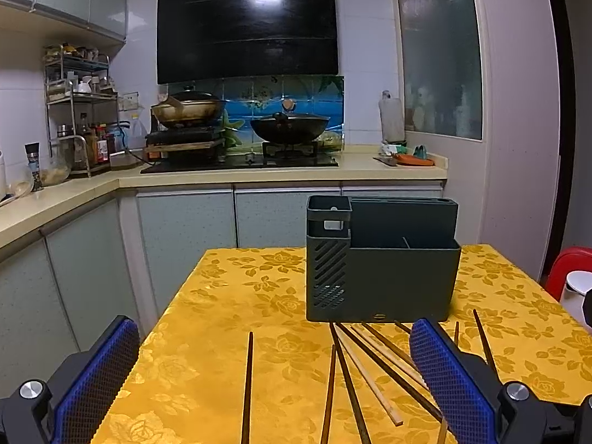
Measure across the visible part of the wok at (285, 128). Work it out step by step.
True size ≈ 28.2 cm
Opposite edges: (253, 127), (324, 130)
Apparent size = √((324 − 253)² + (130 − 127)²) = 71 px
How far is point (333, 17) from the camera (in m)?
1.308
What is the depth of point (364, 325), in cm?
43.8
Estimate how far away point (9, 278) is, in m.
0.587
